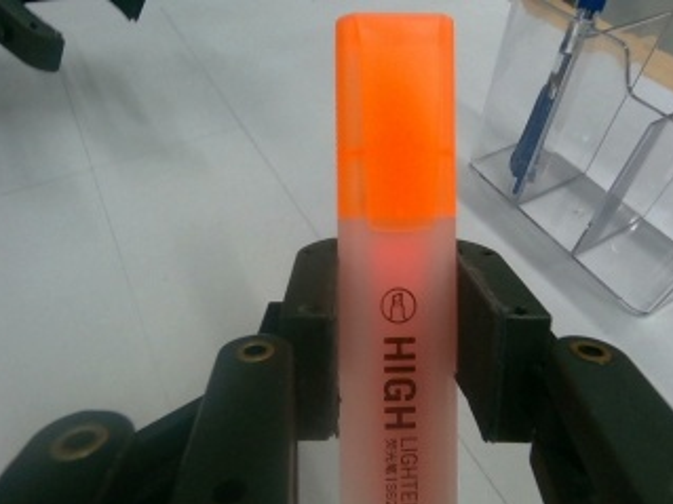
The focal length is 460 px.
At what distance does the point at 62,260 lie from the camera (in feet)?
0.743

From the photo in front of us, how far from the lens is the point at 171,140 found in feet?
0.949

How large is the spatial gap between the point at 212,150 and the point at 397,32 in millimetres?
222

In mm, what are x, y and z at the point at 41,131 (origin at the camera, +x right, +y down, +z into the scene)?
(-185, -76, 293)

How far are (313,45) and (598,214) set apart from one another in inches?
10.31

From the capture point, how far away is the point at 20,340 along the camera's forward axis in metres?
0.199

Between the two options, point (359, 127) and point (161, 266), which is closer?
point (359, 127)

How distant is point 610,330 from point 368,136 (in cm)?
18.0

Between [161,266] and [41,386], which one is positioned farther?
[161,266]

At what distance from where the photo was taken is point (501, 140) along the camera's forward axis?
0.791 ft

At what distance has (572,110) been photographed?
0.195 meters

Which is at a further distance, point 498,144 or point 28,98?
point 28,98

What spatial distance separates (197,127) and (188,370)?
6.67 inches

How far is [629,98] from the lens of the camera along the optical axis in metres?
0.169

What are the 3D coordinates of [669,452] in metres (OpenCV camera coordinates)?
(0.036, 0.022, 0.048)

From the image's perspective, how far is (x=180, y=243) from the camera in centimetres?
23.4

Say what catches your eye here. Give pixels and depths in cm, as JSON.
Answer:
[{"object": "organizer", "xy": [648, 159], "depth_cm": 17.0}, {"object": "highlighter", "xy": [393, 201], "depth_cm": 7.6}]

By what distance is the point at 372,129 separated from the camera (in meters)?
0.077
